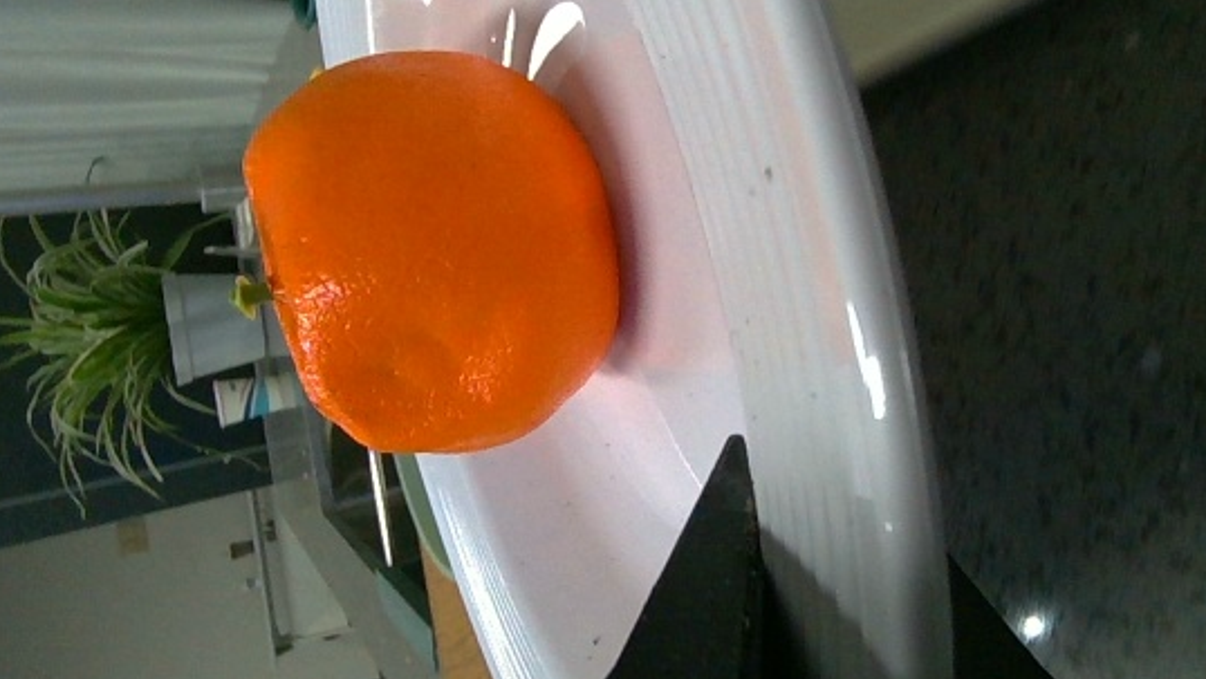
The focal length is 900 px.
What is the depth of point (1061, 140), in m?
0.147
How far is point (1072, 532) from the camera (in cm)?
15.6
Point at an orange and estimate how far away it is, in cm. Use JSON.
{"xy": [431, 202], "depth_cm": 13.5}
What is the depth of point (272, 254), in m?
0.133
